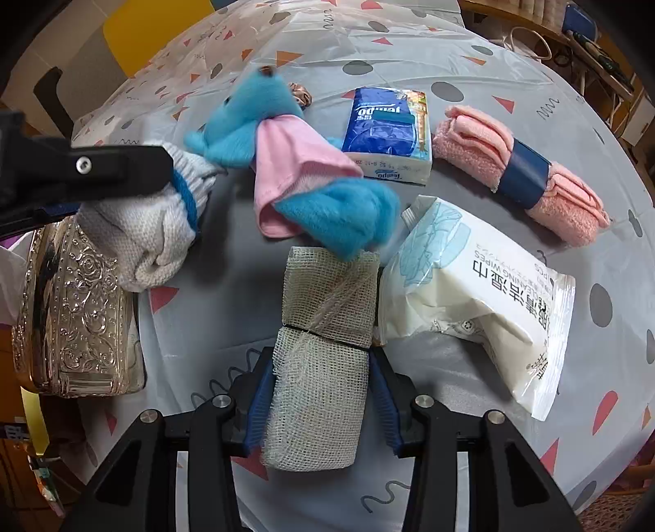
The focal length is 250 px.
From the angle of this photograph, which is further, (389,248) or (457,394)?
(389,248)

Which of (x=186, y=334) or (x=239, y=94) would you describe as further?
(x=186, y=334)

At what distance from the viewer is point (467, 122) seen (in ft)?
0.331

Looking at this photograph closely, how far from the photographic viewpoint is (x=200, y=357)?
0.147 meters

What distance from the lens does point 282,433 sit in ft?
0.294

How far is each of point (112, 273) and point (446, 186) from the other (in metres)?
0.243

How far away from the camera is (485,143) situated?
0.325 ft

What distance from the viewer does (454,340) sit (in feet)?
0.384

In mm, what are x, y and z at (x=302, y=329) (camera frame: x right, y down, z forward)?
(-8, 20, 112)

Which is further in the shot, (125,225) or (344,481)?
(344,481)

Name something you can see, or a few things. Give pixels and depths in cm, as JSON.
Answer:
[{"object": "blue tissue pack", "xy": [389, 133], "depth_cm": 12.7}, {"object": "gauze roll", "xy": [324, 356], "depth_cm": 10.5}, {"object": "pink towel", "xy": [520, 172], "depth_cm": 9.5}]

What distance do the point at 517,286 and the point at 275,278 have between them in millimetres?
129

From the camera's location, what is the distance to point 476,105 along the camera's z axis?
148 mm

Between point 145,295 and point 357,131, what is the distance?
196 mm

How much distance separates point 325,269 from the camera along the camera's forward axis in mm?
117

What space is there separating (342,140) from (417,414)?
0.557 ft

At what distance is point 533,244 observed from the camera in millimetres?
116

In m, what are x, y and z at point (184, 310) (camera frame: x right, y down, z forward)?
(-0.096, 0.017, 0.158)
